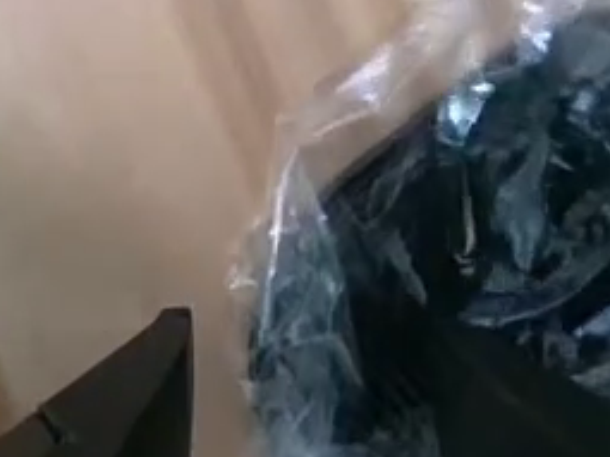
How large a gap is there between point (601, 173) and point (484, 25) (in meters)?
0.027

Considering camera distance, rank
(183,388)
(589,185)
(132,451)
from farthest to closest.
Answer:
(589,185)
(183,388)
(132,451)

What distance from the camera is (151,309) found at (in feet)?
0.420

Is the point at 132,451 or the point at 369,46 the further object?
the point at 369,46

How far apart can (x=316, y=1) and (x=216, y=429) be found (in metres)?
0.073

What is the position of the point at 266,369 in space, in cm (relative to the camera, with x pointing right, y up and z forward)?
(-0.6, -2.2, 12.1)

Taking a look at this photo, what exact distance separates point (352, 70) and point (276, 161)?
1.8 centimetres

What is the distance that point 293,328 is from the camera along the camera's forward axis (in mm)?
119

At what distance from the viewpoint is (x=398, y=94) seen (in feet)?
0.387

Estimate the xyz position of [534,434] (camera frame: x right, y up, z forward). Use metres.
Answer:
(0.022, -0.020, 0.075)

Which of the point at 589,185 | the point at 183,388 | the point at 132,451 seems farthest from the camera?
the point at 589,185

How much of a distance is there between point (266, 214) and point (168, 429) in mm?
46

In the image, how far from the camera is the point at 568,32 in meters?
0.111

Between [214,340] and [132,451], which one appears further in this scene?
[214,340]

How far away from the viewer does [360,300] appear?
0.117 meters

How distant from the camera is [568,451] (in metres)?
0.069

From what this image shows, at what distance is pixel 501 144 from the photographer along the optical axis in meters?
0.113

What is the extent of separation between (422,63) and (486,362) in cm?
4.8

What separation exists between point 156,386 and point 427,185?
5.2cm

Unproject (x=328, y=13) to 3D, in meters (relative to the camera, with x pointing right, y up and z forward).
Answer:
(0.003, 0.032, 0.116)

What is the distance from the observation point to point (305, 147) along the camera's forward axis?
0.394 feet

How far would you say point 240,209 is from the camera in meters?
0.123
